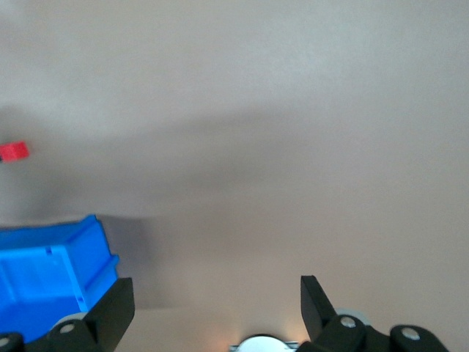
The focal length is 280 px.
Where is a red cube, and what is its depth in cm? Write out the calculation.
Position in the image: (14, 152)
Edges: (12, 142), (15, 161)
Apparent span = √((15 − 12)² + (161 − 142)²) = 19 px
Physical span ≈ 4.2 cm
Depth = focal length × physical span / apparent span = 280 × 4.2 / 19 = 61.9 cm
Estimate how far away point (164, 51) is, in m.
0.557
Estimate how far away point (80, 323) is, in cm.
10.7
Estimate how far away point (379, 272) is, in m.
0.654
